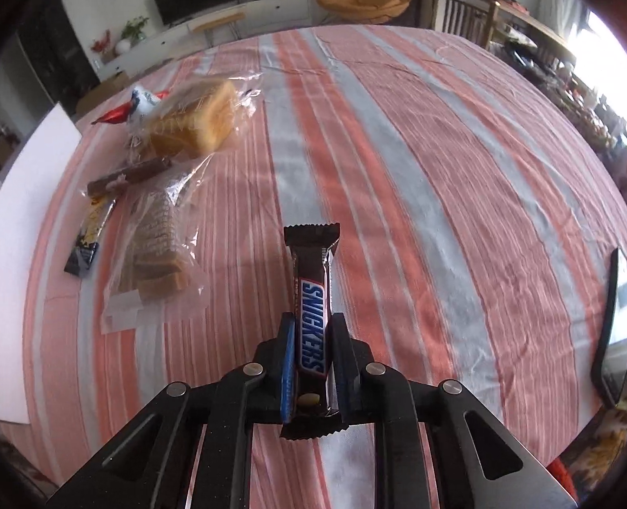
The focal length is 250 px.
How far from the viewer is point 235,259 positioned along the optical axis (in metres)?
0.14

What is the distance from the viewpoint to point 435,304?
12.5cm

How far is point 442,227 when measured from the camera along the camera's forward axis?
0.14m

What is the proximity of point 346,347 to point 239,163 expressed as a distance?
15.6cm

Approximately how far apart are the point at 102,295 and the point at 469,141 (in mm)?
332

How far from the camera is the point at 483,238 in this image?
13.9 cm

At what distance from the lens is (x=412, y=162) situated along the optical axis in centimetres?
16.9

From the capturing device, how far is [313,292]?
114 millimetres

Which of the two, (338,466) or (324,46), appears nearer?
(338,466)

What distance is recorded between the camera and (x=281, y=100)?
217mm

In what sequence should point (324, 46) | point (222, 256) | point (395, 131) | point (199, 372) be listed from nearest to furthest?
point (199, 372), point (222, 256), point (395, 131), point (324, 46)

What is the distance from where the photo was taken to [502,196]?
0.15 m

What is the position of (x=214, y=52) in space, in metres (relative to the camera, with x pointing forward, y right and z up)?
(0.333, -0.184, 0.379)

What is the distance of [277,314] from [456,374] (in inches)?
4.06

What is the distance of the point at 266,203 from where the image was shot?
16.1cm

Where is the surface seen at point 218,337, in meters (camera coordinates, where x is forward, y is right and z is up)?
(0.126, -0.052, -0.046)

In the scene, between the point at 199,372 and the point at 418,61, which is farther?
the point at 418,61

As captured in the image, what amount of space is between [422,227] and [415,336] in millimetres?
67

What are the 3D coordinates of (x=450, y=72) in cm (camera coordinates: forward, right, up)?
(24.7, 19.4, 25.7)

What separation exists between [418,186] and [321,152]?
2.96 inches

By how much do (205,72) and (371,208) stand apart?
0.34 metres

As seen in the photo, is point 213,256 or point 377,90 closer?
point 213,256

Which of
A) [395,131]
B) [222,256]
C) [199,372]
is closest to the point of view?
[199,372]
